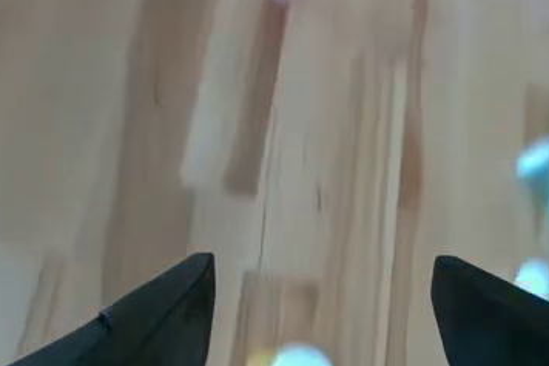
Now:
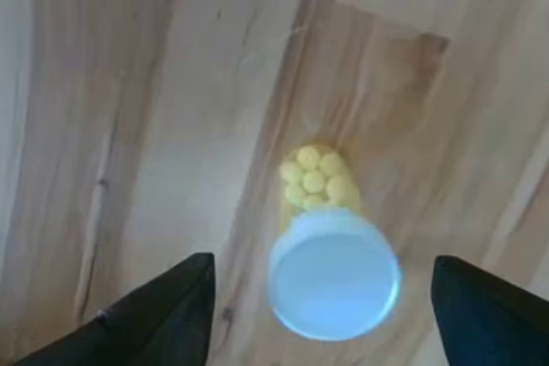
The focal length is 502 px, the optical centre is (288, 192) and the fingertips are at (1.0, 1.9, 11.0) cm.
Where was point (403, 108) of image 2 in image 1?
[305, 325]
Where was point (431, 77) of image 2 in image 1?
[315, 306]
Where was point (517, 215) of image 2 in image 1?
out of view
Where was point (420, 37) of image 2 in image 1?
[306, 287]
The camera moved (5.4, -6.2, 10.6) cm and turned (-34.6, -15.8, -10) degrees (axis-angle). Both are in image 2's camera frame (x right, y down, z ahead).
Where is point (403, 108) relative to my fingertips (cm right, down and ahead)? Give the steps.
Match in image 1: (305, 325)
Lens distortion: small
Without the rotation = (305, 325) rotated by (34.6, 15.8, 10) degrees = (458, 25)
Shift in y = 25 - 108 = -83 px
Pixels from centre = 25 - 192 = -167 px
Depth = (focal length × move down - pixels from centre × move ahead) / shift = (502 × (-6.2) - (-167) × 10.6) / (-83) = (-3112.4 - (-1770.2)) / (-83) = -1342.2 / (-83) = 16.2 cm
Right of the camera = (x - centre x) × depth / focal length = (403 - 288) × 16.2 / 502 = 3.7 cm
Down from the camera = (y - centre y) × depth / focal length = (108 - 192) × 16.2 / 502 = -2.7 cm
From the fingertips = (right, down, depth) - fingertips = (3.7, -2.7, 16.2) - (1.0, 1.9, 11.0) = (2.7, -4.6, 5.2) cm
Between the fingers? no
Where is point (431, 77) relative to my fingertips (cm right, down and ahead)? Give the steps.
Match in image 1: (315, 306)
Lens distortion: small
Without the rotation = (315, 306) rotated by (34.6, 15.8, 10) degrees = (475, 6)
Shift in y = 6 - 77 = -71 px
Pixels from centre = 6 - 192 = -186 px
Depth = (focal length × move down - pixels from centre × move ahead) / shift = (502 × (-6.2) - (-186) × 10.6) / (-71) = (-3112.4 - (-1971.6)) / (-71) = -1140.8 / (-71) = 16.1 cm
Right of the camera = (x - centre x) × depth / focal length = (431 - 288) × 16.1 / 502 = 4.6 cm
Down from the camera = (y - centre y) × depth / focal length = (77 - 192) × 16.1 / 502 = -3.7 cm
From the fingertips = (right, down, depth) - fingertips = (4.6, -3.7, 16.1) - (1.0, 1.9, 11.0) = (3.6, -5.6, 5.1) cm
Between the fingers? no
